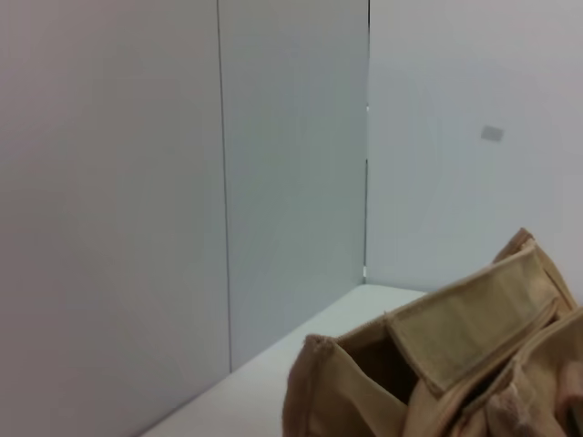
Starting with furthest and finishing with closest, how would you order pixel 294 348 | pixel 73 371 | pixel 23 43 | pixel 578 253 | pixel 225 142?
pixel 578 253, pixel 294 348, pixel 225 142, pixel 73 371, pixel 23 43

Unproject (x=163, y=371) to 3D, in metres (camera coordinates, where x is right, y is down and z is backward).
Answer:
(-0.117, 0.146, -0.538)

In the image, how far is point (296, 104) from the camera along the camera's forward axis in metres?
0.704

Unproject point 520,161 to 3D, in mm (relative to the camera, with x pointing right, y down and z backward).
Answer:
(343, -87, -816)

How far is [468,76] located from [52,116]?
626mm

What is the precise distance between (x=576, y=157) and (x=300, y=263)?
1.361 feet

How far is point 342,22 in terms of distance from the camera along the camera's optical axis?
0.796 metres

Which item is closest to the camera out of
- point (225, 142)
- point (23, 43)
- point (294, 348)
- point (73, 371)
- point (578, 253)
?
point (23, 43)

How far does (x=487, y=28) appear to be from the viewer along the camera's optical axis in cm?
80.6

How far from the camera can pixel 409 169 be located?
890 mm

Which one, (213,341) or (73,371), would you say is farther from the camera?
(213,341)

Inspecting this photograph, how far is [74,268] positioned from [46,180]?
73 mm

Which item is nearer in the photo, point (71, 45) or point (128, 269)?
point (71, 45)

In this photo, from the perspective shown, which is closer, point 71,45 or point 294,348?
point 71,45

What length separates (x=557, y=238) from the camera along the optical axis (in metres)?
0.813

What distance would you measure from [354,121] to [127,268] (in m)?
0.496

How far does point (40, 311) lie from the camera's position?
1.355ft

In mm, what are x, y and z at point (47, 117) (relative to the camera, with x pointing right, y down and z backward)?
(-170, -74, -401)

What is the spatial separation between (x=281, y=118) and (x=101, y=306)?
32.4cm

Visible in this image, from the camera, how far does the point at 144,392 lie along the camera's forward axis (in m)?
0.518

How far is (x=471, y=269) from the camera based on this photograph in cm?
87.3

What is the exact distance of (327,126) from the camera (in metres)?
0.786

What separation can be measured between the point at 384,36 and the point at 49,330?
67.0 centimetres
